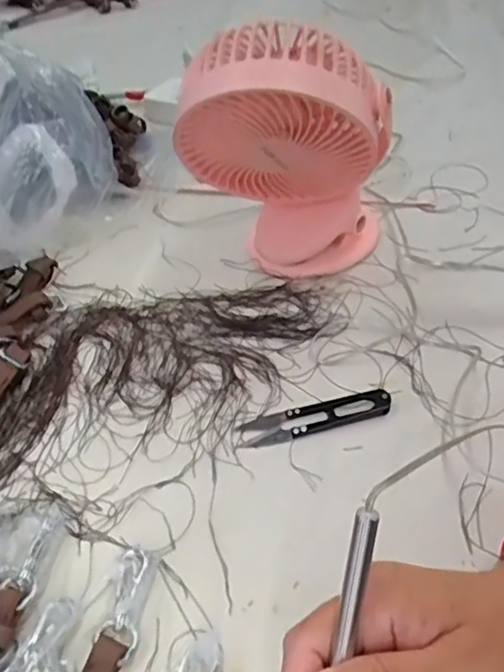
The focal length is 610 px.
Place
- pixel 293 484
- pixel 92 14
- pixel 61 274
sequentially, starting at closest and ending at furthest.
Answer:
pixel 293 484
pixel 61 274
pixel 92 14

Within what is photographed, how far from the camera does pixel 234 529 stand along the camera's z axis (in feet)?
1.149

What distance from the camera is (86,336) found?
0.456 metres

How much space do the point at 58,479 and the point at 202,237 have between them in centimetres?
25.4

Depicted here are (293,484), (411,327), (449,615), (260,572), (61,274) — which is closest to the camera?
(449,615)

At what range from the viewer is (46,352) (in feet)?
1.464

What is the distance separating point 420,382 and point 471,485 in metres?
0.080

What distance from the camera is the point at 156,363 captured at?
1.445 ft

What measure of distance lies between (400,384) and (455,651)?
0.696 ft

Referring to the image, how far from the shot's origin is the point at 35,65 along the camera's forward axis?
0.552m

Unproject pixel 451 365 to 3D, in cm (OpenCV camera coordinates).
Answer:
(14.1, 2.1, 42.8)

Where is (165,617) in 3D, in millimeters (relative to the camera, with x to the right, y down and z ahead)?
(-46, 149, 320)

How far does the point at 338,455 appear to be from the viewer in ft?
1.234

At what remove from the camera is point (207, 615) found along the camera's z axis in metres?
0.319

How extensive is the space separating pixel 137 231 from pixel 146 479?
0.248 m

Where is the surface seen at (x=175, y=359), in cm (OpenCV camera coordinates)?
(-5.5, 1.7, 44.4)

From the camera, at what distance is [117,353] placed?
446 mm

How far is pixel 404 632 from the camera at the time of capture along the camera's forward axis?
227mm

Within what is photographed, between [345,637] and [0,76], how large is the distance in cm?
48.2

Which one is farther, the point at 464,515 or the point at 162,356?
the point at 162,356

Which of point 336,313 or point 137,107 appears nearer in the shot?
point 336,313

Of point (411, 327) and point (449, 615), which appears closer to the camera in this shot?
point (449, 615)

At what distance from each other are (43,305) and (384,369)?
0.262 metres
